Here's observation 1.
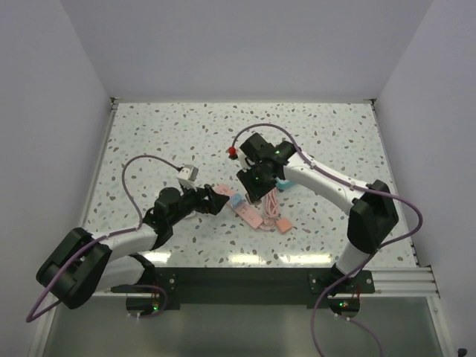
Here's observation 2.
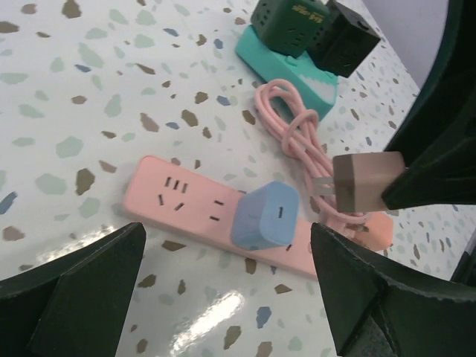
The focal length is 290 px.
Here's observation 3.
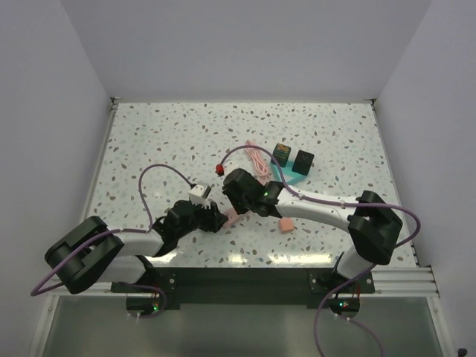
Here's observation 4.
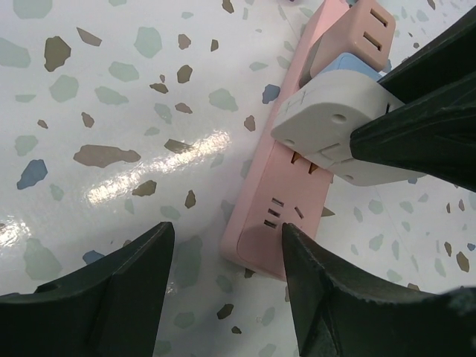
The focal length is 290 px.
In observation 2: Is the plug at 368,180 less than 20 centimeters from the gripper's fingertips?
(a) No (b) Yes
(b) Yes
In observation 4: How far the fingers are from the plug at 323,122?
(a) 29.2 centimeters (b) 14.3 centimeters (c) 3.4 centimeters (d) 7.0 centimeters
(d) 7.0 centimeters
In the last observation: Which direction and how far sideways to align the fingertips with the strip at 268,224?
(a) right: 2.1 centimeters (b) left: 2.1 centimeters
(a) right: 2.1 centimeters
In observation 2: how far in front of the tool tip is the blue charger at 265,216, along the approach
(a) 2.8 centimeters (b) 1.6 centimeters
(a) 2.8 centimeters
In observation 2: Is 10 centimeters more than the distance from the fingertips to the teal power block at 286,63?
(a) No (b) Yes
(a) No
